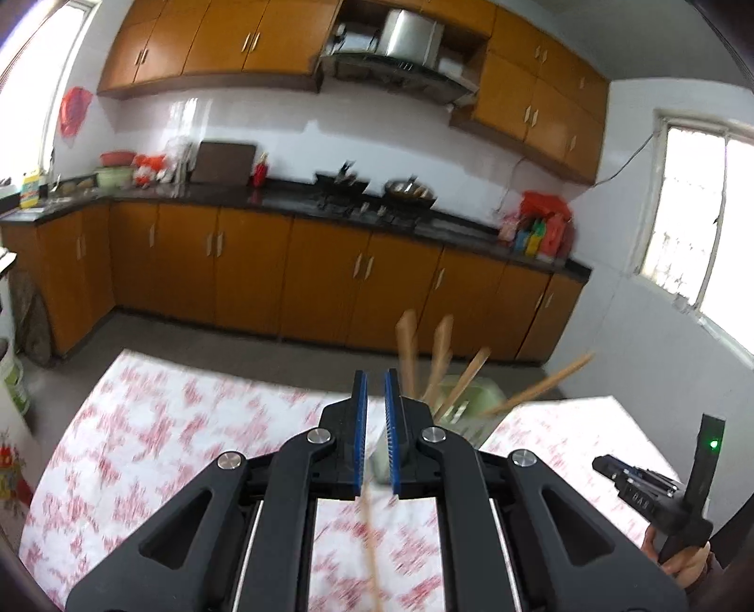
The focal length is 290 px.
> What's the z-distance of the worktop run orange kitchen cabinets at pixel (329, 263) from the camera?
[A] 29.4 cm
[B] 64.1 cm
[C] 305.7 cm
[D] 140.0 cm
[D] 140.0 cm
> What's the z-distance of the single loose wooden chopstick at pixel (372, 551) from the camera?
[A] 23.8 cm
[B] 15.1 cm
[A] 23.8 cm
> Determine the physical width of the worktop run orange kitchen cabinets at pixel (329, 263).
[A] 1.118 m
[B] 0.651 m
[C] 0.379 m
[C] 0.379 m
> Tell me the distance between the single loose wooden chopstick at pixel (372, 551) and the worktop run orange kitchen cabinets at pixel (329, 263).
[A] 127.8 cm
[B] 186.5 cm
[A] 127.8 cm
